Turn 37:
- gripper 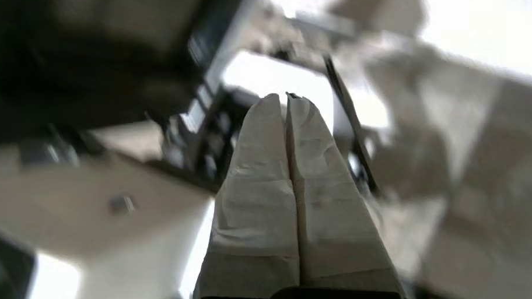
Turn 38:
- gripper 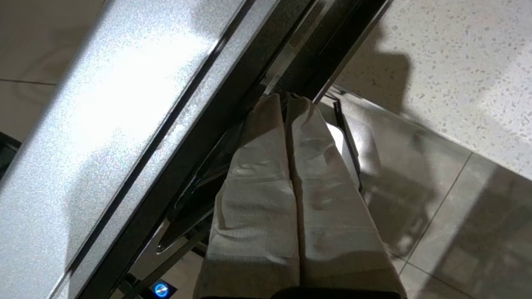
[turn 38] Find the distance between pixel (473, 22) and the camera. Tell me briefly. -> About 0.310 m from the camera.
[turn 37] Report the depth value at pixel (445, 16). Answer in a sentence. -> I'd say 0.331 m.
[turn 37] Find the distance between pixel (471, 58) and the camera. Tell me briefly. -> Close to 0.333 m.
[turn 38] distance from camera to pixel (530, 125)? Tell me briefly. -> Close to 0.312 m.
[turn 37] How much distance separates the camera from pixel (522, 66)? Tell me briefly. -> Somewhere near 0.324 m.
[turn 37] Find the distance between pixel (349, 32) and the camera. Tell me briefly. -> Depth: 0.352 m.
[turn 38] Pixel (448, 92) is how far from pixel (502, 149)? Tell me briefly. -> 0.063 m or so.
